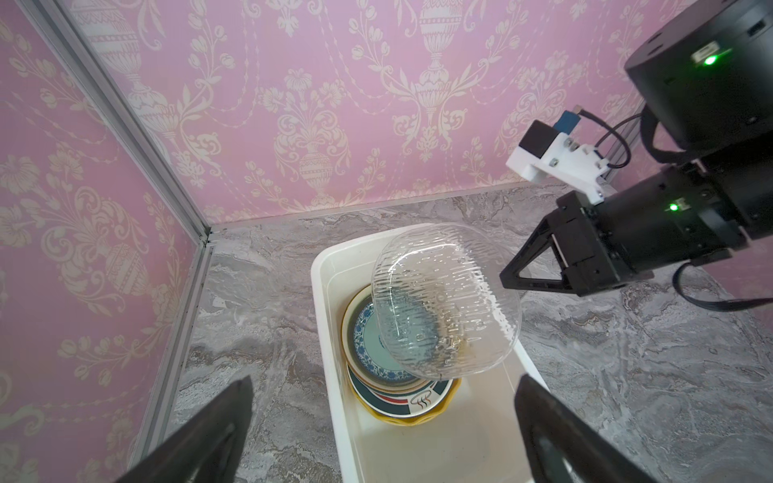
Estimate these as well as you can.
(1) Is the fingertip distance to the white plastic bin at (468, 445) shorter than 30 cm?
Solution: Nope.
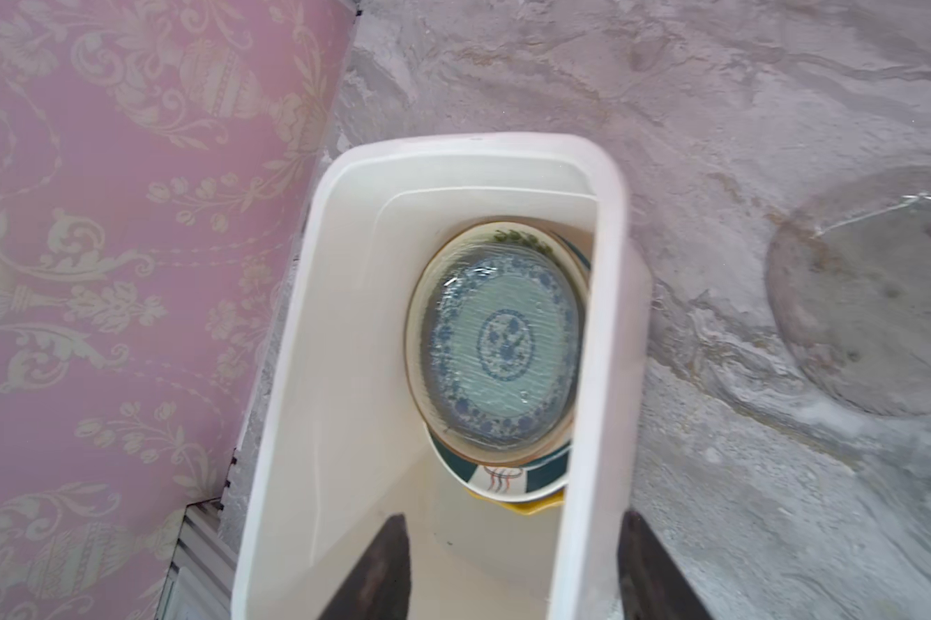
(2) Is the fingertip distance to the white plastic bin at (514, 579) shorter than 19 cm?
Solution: Nope.
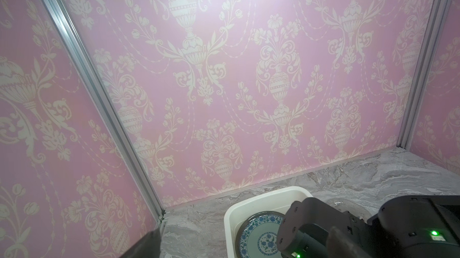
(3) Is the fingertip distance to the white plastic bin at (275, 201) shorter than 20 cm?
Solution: Nope.
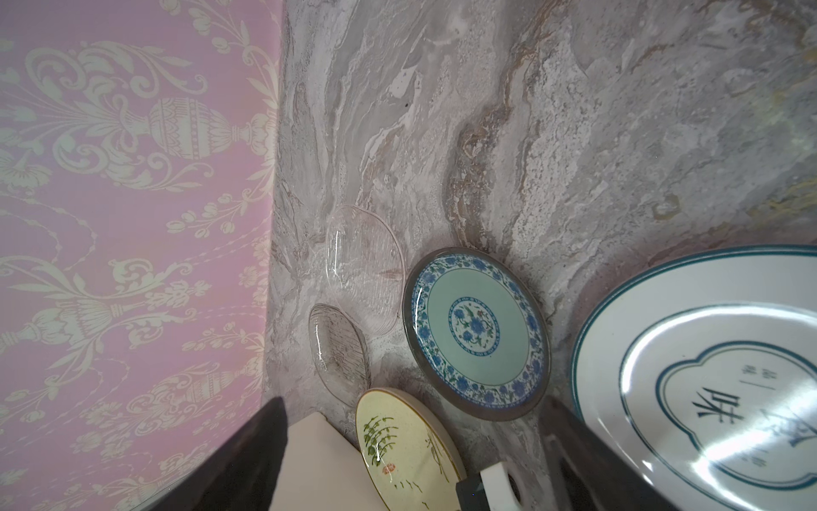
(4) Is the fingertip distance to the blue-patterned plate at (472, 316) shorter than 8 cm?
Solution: Nope.
